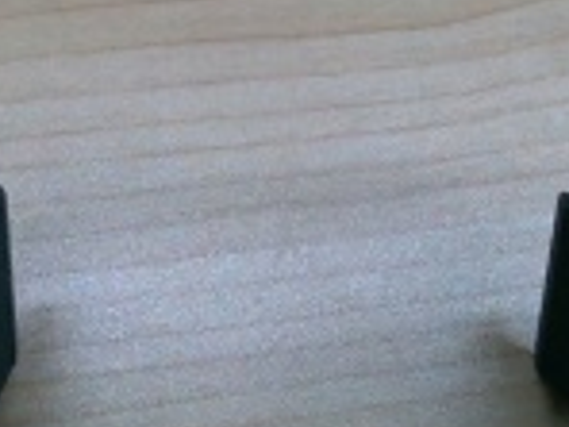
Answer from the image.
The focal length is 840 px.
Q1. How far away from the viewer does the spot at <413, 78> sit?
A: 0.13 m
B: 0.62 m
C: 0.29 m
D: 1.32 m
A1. A

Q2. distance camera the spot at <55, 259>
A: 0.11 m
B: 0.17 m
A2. A

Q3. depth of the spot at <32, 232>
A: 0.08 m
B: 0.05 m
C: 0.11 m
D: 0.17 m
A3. C

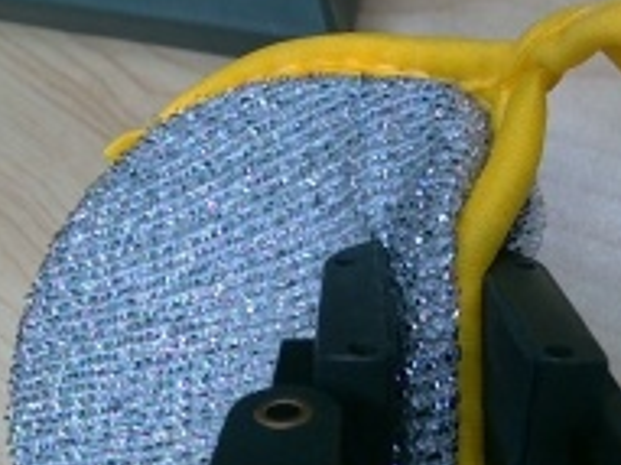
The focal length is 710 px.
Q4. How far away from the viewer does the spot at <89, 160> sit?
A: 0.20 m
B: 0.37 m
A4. A

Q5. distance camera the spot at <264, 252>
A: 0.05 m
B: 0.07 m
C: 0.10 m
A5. C

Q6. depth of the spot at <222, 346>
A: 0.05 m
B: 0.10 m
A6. B

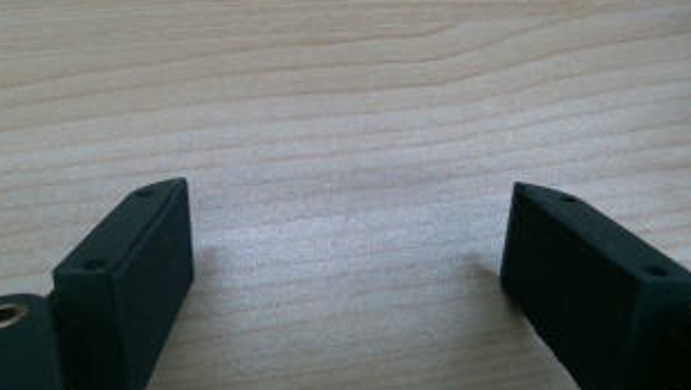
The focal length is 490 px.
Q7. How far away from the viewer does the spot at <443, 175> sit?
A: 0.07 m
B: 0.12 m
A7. B

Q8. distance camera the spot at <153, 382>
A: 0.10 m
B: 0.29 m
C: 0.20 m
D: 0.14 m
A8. A

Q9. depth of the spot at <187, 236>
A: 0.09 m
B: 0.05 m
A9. A

